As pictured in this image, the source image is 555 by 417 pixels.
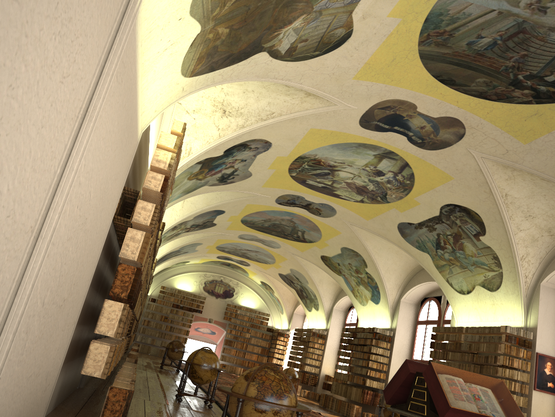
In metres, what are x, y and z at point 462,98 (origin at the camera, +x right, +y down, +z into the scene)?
(3.87, -2.51, 10.05)

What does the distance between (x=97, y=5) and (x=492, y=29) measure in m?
6.97

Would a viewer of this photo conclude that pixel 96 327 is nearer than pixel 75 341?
Yes

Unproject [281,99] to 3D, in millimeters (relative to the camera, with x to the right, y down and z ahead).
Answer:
(91, -2670, 10799)

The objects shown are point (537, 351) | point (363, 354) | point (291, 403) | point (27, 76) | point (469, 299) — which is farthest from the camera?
point (363, 354)

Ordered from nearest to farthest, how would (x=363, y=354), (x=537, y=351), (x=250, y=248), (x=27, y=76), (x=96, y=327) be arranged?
(x=27, y=76) < (x=96, y=327) < (x=537, y=351) < (x=363, y=354) < (x=250, y=248)

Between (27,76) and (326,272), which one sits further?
(326,272)

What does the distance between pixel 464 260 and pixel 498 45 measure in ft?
28.2

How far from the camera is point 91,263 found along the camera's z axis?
240 inches

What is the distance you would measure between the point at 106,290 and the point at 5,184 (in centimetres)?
799

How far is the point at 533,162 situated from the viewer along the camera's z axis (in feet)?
35.9

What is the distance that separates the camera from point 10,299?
340cm

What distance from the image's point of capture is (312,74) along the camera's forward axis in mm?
9411

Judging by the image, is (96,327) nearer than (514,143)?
Yes

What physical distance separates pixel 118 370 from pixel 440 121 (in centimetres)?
1295

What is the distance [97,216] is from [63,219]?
1.65 m

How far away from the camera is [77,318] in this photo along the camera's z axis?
20.7ft

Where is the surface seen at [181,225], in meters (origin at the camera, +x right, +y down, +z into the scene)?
(-4.04, 0.29, 20.30)

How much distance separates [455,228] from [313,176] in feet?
15.5

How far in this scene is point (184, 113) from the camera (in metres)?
11.1

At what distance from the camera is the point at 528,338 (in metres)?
13.2

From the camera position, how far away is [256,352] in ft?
117

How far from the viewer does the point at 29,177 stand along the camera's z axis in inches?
118
